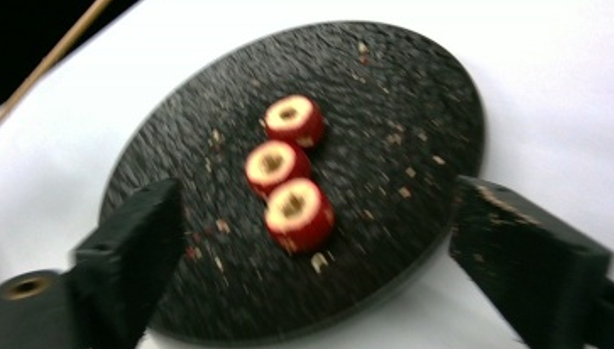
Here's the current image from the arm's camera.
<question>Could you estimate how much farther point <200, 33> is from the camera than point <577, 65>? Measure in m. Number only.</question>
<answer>0.171</answer>
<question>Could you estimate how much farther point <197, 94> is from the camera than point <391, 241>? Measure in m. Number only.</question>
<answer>0.110</answer>
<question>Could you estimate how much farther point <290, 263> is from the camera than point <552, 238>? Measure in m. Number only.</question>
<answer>0.091</answer>
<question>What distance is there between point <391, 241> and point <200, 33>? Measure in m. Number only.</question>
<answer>0.306</answer>
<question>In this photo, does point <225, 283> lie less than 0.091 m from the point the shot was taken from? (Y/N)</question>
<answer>N</answer>
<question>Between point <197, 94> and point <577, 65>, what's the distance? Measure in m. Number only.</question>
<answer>0.222</answer>
